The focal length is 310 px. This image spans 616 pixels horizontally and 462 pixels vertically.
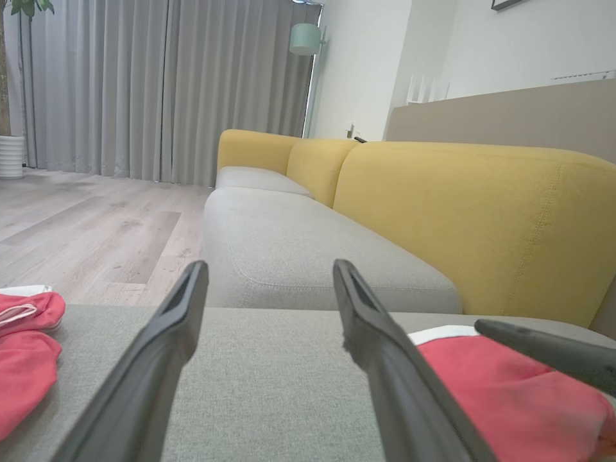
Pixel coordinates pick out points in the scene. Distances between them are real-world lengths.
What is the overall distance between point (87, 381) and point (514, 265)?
2.686 feet

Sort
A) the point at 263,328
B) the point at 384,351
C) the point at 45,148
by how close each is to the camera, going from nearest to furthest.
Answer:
the point at 384,351 → the point at 263,328 → the point at 45,148

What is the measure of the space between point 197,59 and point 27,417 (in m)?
3.679

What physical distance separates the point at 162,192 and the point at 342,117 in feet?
5.709

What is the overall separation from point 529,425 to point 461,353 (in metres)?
0.073

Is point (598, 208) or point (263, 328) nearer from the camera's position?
point (263, 328)

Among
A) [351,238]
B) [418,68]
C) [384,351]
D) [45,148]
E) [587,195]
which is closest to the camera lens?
[384,351]

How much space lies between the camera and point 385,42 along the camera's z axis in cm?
203.4

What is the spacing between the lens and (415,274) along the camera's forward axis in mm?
790

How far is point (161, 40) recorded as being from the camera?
304.5 cm

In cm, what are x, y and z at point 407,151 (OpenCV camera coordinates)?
(36.3, -29.6, 123.1)

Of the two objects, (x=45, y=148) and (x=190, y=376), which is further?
(x=45, y=148)

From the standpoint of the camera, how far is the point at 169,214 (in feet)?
7.006

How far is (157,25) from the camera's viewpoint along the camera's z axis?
300.2cm

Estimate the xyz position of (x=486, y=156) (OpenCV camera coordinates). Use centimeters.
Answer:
(46.5, -19.5, 88.4)

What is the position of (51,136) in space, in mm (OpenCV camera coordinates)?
(-2660, -991, 2939)

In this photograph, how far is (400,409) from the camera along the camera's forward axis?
6.6cm

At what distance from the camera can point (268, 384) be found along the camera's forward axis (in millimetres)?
281

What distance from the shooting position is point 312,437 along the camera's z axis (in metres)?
0.235

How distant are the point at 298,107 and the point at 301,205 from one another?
2.644 m

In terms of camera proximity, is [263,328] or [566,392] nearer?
[566,392]

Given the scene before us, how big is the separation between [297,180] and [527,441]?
230.8 cm

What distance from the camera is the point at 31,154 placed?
114.51 inches
